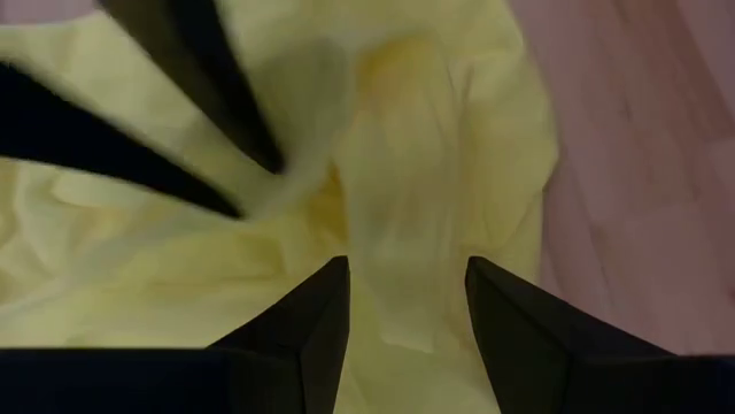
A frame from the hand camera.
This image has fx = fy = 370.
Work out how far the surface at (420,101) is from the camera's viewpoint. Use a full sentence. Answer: The depth of the surface at (420,101) is 16.9 centimeters.
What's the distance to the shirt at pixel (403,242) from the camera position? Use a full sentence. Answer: Seen from the camera, the shirt at pixel (403,242) lies at a depth of 15.9 centimeters.
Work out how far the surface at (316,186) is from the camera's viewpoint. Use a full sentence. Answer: The range from the camera to the surface at (316,186) is 16.4 centimeters.
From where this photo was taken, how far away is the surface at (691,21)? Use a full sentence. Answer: Measured from the camera, the surface at (691,21) is 16.7 centimeters away.
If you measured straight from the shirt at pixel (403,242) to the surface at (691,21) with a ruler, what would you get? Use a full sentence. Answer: The 3D distance between the shirt at pixel (403,242) and the surface at (691,21) comes to 16.4 centimeters.
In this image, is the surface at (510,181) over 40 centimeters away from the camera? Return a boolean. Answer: False
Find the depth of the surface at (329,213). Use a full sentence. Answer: The surface at (329,213) lies at roughly 16.9 centimeters from the camera.
